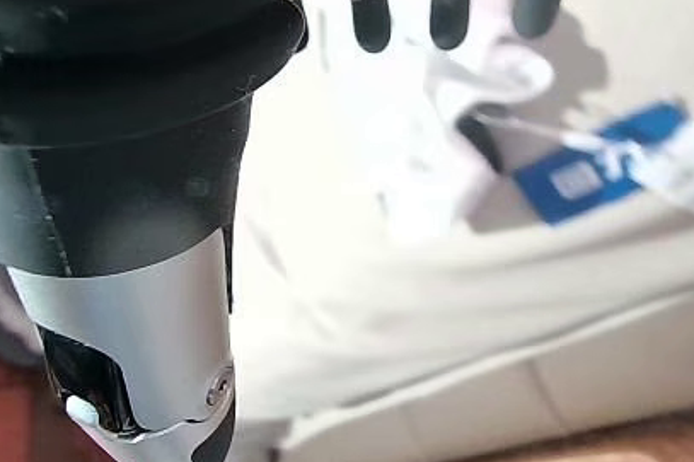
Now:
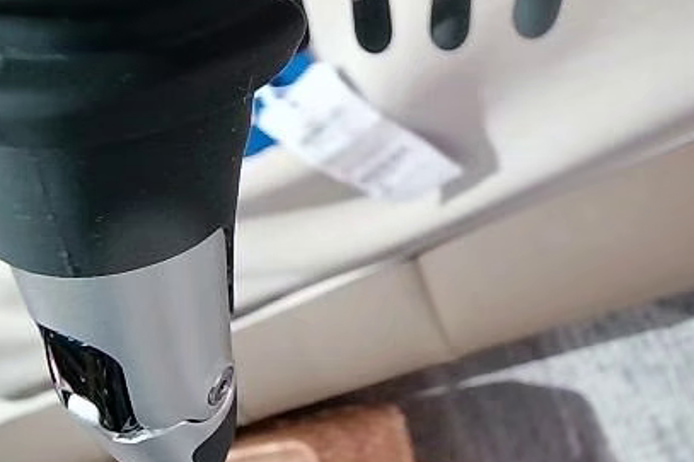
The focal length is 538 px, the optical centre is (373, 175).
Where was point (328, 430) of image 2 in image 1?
[664, 445]
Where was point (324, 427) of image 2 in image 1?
[658, 441]
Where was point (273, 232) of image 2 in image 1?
[618, 263]
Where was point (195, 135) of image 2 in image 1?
on the gripper
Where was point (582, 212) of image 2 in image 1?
out of view
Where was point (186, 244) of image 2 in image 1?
on the gripper
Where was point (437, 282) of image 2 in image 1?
out of view
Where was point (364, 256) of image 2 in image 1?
out of view
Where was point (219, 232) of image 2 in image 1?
on the gripper
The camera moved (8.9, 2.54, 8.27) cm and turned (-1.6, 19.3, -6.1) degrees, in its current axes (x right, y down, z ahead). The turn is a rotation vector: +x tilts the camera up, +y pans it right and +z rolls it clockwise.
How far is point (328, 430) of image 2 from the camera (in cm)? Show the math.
Match in image 1: (664, 445)
Lens distortion: small
Without the rotation = (664, 445) rotated by (1.6, -19.3, 6.1) degrees = (432, 417)
Shift in x = 432 - 328 = 104 px
Pixels from centre = 432 - 373 = 59 px
Depth = (focal length * move right - pixels from centre * move ahead) / shift = (538 * 8.9 - 59 * 8.27) / 104 = (4788.2 - 487.93) / 104 = 4300.27 / 104 = 41.3 cm
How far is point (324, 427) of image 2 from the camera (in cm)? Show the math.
Match in image 1: (658, 441)
Lens distortion: small
Without the rotation = (658, 441) rotated by (1.6, -19.3, 6.1) degrees = (428, 414)
Shift in x = 428 - 324 = 104 px
Pixels from centre = 428 - 373 = 55 px
Depth = (focal length * move right - pixels from centre * move ahead) / shift = (538 * 8.9 - 55 * 8.27) / 104 = (4788.2 - 454.85) / 104 = 4333.35 / 104 = 41.7 cm
